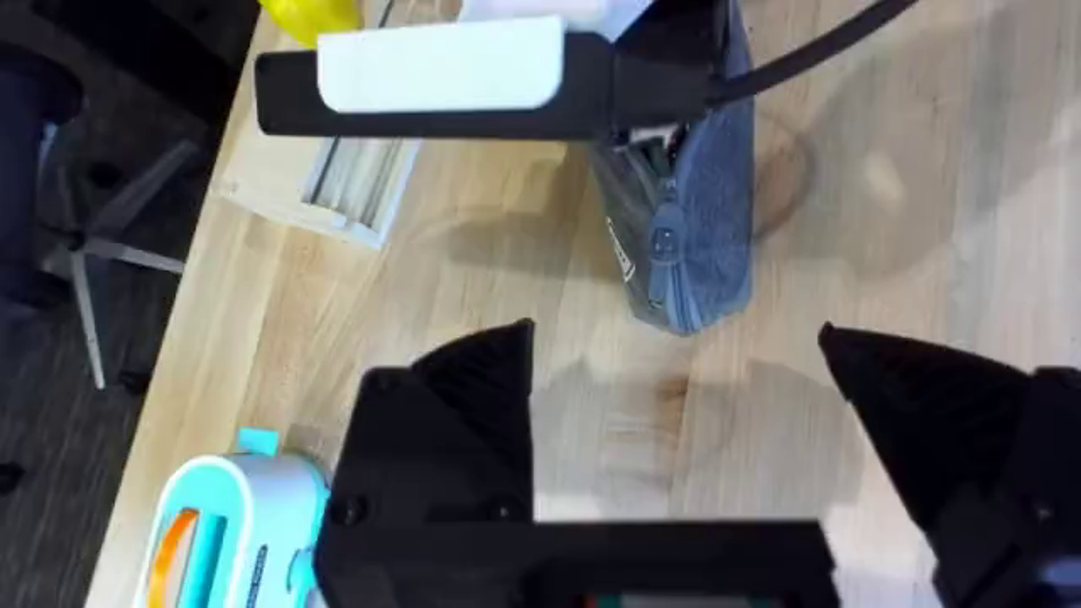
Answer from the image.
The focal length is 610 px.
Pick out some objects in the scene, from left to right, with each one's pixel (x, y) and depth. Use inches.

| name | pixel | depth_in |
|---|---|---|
| light blue tape dispenser | [239, 529] | 15.2 |
| wooden tray | [348, 190] | 17.5 |
| gray pencil case | [679, 223] | 12.5 |

